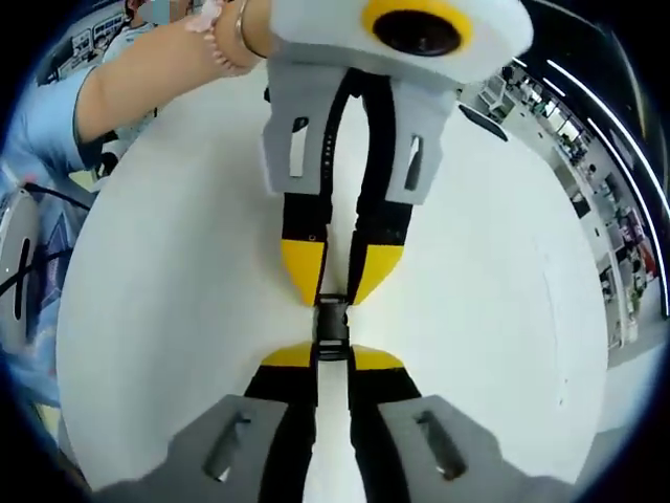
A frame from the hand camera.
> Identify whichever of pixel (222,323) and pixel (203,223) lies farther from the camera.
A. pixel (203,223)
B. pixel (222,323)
A
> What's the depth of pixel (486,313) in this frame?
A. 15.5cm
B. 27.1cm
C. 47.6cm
A
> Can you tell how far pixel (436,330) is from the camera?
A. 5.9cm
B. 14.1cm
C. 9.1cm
B
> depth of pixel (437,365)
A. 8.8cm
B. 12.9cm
B
